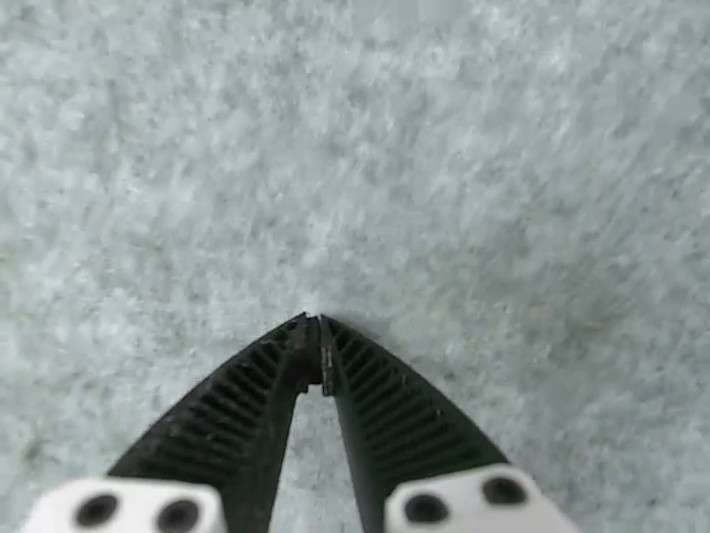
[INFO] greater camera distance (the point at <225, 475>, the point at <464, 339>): The point at <464, 339>.
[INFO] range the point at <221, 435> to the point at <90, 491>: 2 cm.
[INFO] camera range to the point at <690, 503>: 15 cm.
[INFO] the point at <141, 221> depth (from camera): 11 cm.
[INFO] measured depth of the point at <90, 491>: 7 cm.
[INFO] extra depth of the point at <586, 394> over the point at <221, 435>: 4 cm.
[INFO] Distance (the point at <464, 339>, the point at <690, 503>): 9 cm.
